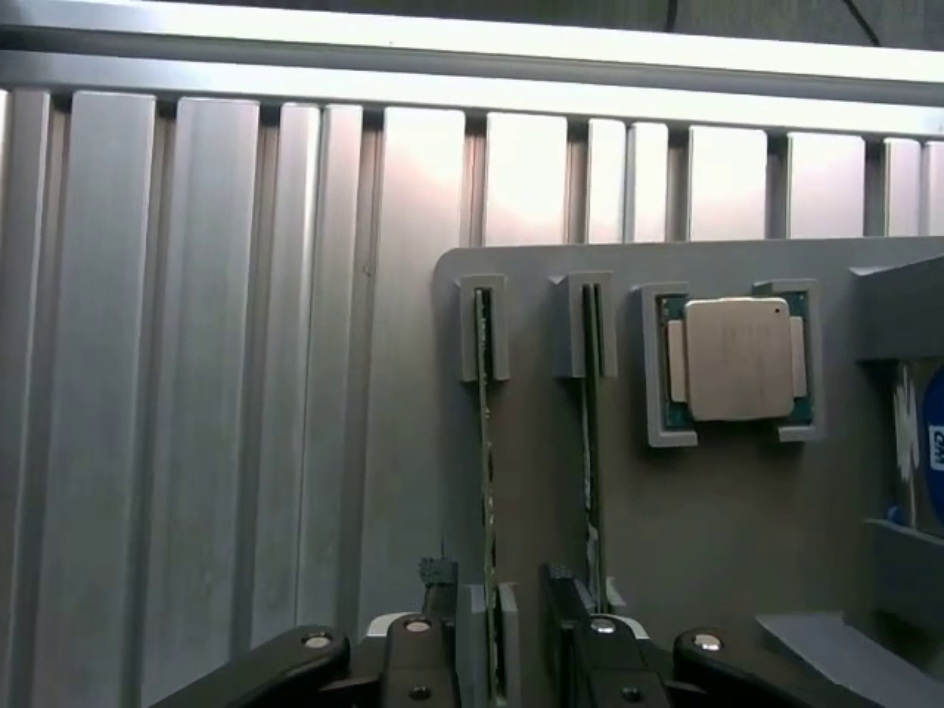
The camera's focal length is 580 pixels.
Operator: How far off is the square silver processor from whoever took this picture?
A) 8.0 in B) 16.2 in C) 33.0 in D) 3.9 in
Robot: A
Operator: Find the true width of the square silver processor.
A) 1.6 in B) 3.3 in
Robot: A
